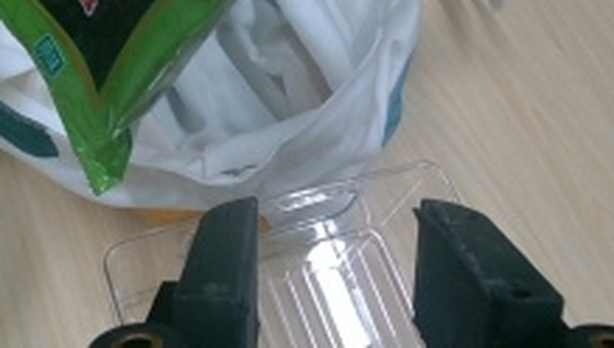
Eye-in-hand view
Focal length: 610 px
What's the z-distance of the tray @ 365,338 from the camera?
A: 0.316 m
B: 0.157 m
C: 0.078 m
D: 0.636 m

A

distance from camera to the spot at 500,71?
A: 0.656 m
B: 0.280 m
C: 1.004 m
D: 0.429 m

D

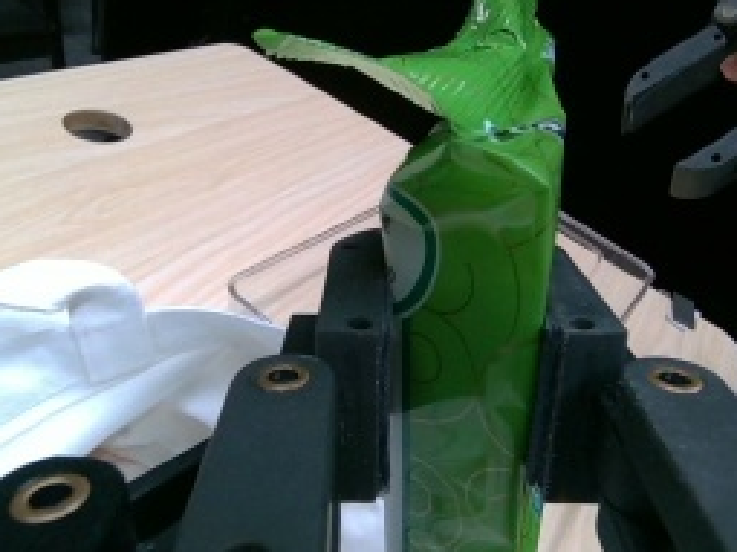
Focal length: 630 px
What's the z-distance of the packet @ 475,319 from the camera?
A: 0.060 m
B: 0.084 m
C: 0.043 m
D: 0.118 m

B

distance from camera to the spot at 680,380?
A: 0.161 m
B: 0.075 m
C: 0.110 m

B

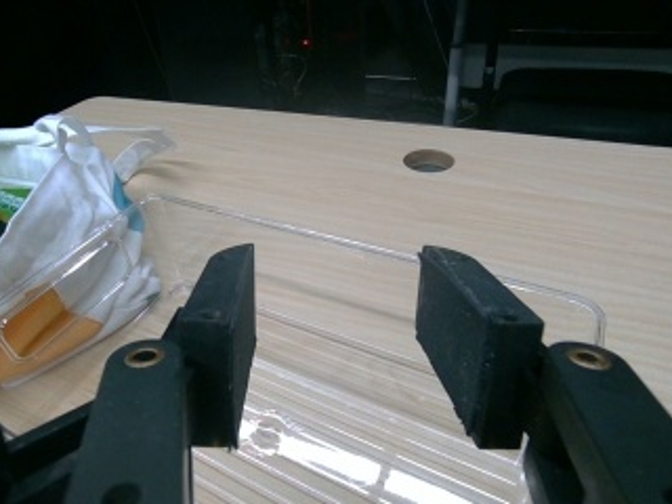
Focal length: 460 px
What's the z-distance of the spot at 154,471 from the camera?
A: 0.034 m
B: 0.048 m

B

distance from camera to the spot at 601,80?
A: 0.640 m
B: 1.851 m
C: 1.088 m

C

